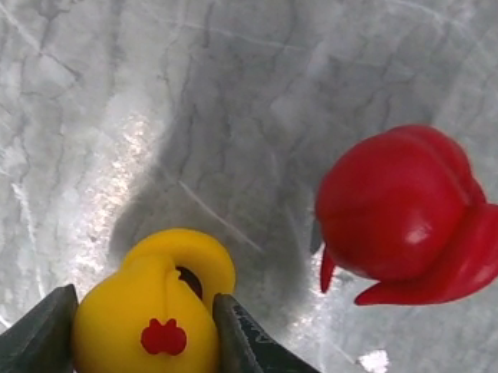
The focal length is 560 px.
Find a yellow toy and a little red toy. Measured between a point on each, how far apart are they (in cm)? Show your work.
Yellow toy: at (145, 343), depth ≈ 12.0 cm
Little red toy: at (406, 217), depth ≈ 10.6 cm
Offset across the image ≈ 5.7 cm
Depth offset = 12.0 − 10.6 = 1.4 cm
Distance = √(offset across the image² + depth offset²) = √(5.7² + 1.4²) = 5.9 cm
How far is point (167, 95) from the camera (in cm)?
15.4
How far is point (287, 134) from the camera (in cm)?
15.3
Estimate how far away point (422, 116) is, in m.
0.15
